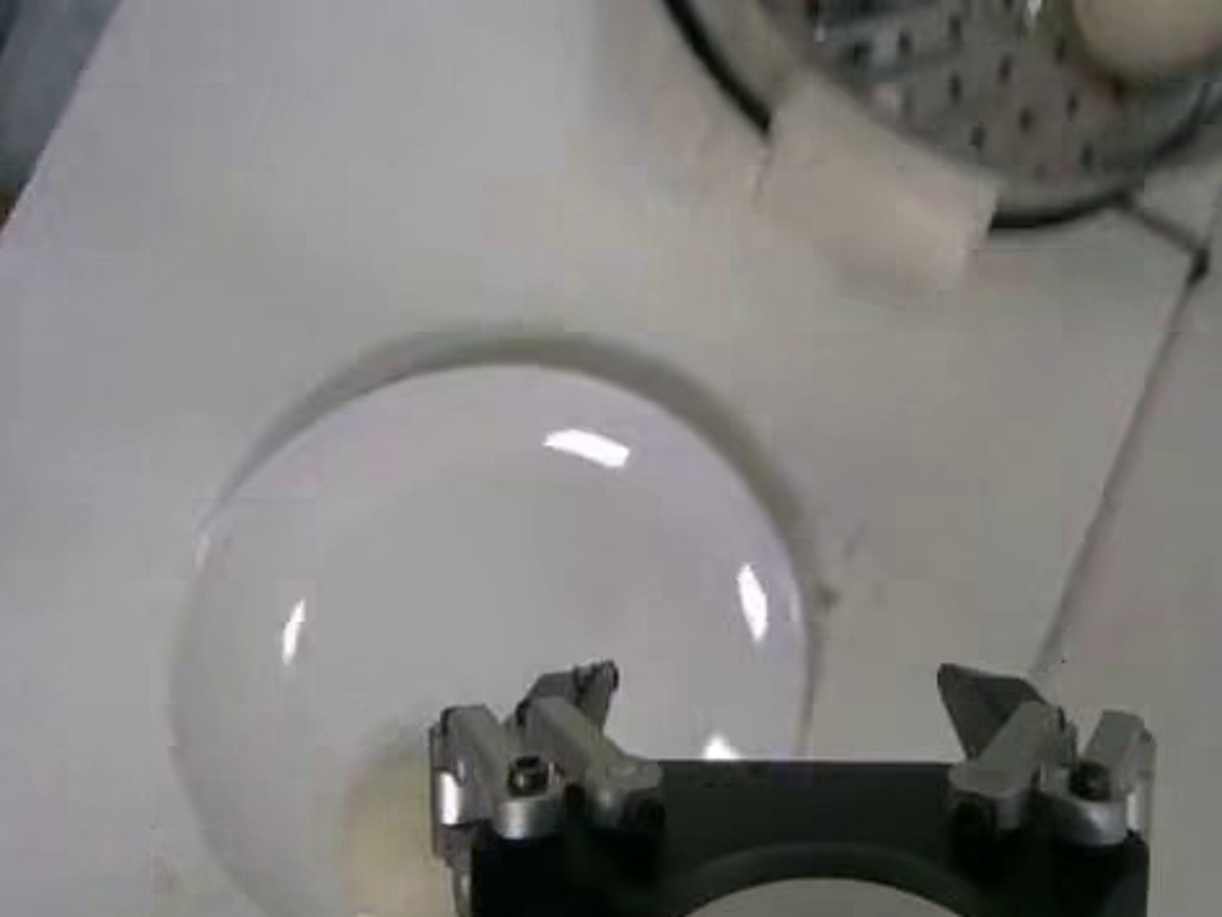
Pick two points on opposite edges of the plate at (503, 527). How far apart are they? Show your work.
True span ~ 30.7 cm
Edges: (191, 791), (741, 481)
Span in the image = sqrt((741 - 191)**2 + (791 - 481)**2) = 631 px
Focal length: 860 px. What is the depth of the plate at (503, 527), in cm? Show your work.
Distance from the camera = focal length * true span / span in the image = 860 * 30.7 / 631 = 41.8 cm
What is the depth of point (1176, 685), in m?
0.554
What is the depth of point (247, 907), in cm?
42.4
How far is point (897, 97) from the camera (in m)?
0.347
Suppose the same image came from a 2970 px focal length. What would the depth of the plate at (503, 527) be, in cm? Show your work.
Distance from the camera = focal length * true span / span in the image = 2970 * 30.7 / 631 = 144.5 cm
